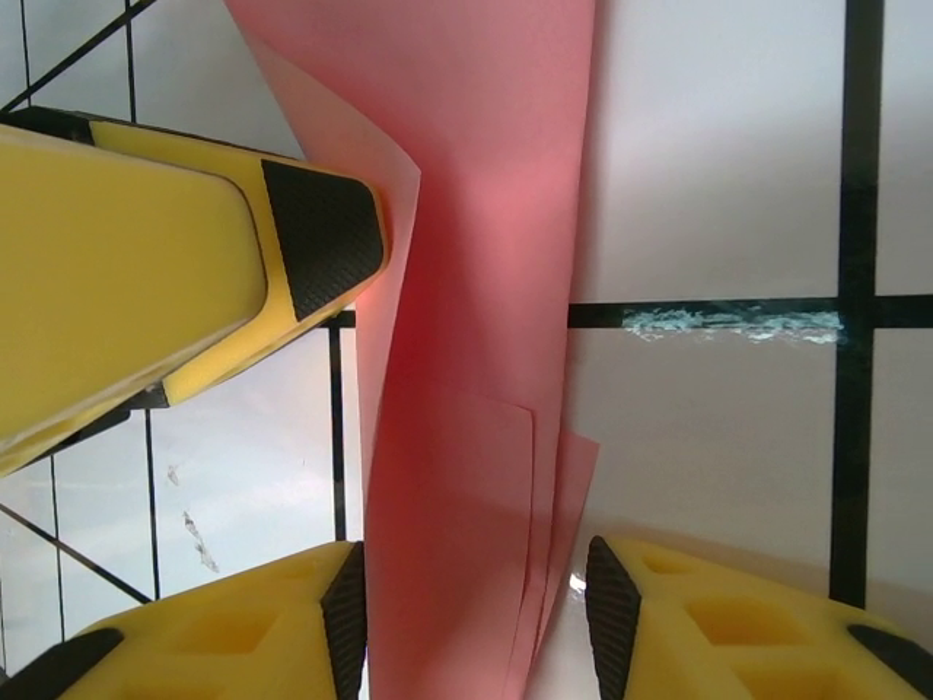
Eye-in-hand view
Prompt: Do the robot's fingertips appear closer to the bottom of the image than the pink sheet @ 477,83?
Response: Yep.

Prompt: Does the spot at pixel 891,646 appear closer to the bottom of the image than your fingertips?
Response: Yep.

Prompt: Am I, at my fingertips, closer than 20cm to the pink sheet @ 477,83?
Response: Yep.

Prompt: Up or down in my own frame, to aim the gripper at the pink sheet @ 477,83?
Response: Up.

